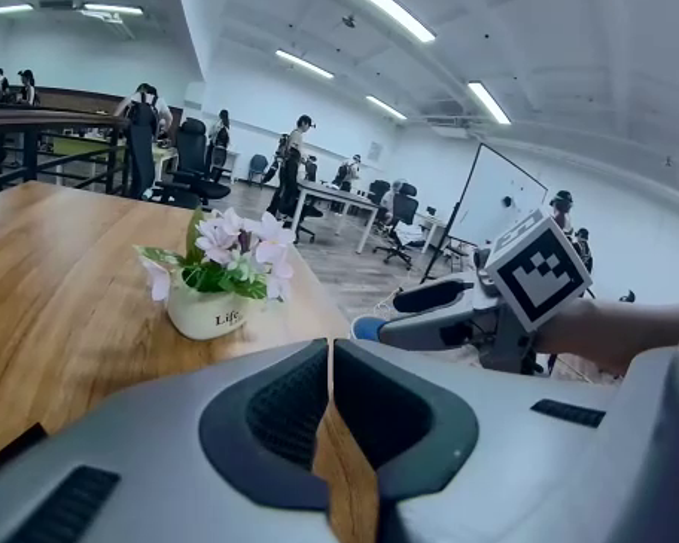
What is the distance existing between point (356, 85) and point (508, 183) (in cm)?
495.6

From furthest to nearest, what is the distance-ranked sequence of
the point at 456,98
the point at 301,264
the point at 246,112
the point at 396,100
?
the point at 396,100 > the point at 246,112 > the point at 456,98 > the point at 301,264

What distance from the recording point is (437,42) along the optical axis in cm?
227.4

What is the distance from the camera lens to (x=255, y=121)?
4.333 meters

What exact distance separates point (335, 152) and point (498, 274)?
6.077 m

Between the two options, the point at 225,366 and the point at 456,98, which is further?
the point at 456,98

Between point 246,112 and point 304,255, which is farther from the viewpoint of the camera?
point 246,112

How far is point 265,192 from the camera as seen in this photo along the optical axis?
4.947m

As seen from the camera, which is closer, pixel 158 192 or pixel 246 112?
pixel 158 192

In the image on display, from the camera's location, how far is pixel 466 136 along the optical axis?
4.475 m

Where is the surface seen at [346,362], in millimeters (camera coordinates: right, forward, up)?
(3, 100, -41)

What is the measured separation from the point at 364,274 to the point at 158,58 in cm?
590.7

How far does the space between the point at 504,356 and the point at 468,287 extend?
0.083m

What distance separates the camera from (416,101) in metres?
4.696

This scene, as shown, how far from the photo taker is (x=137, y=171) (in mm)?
1145

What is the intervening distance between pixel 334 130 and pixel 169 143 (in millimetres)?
4319

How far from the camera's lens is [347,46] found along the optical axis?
305.9cm

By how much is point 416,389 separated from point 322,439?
243 mm

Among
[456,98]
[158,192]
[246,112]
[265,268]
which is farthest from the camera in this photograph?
[246,112]

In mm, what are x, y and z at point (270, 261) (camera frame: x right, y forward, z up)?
(-87, 275, 12)

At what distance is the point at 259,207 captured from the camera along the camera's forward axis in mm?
3846

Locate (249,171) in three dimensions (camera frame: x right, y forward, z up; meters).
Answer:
(-2.213, 4.915, 2.408)

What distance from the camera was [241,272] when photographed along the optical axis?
255 mm
